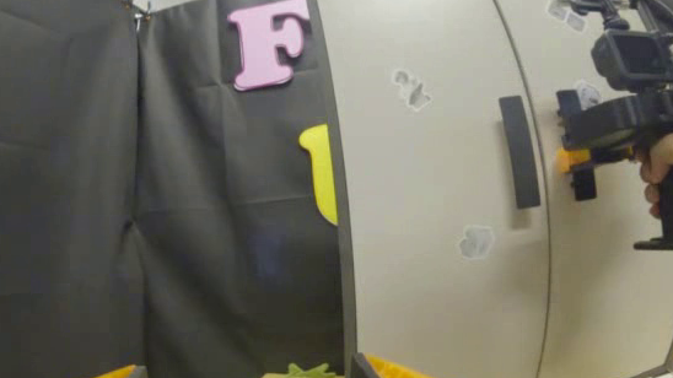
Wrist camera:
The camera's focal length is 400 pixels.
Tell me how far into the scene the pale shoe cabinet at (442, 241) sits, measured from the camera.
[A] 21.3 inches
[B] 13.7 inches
A
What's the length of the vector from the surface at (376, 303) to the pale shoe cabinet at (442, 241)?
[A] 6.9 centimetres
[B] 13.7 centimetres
B
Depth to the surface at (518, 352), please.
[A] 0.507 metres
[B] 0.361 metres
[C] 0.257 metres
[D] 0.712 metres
A
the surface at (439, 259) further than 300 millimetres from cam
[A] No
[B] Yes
B
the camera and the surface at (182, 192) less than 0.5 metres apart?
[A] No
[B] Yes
A
